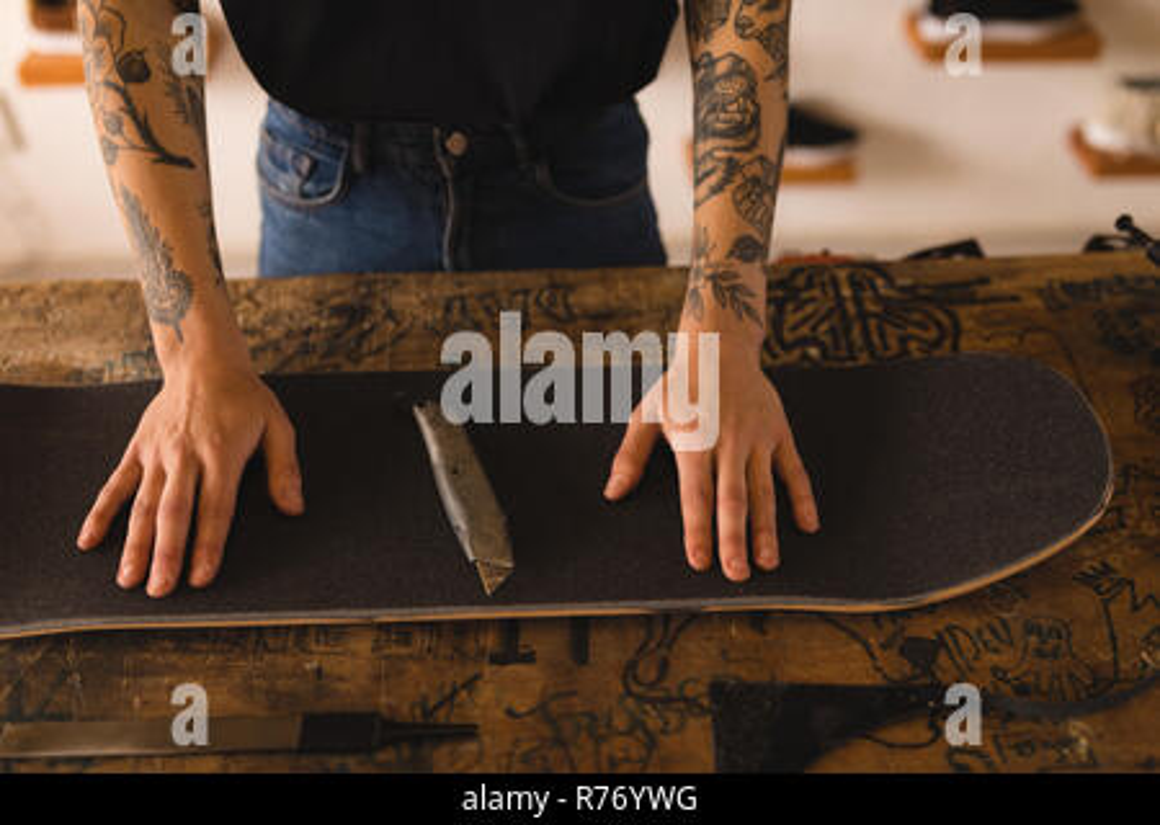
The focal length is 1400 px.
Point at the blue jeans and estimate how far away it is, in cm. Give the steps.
Location: (454, 197)
Edges: (264, 197), (650, 197)
Apparent span = 650 - 264 = 386 px
True span ~ 35.0 cm
Depth = focal length * true span / apparent span = 1400 * 35.0 / 386 = 126.9 cm
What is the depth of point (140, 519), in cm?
101.5
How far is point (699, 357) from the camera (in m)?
1.086
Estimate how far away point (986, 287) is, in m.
1.230
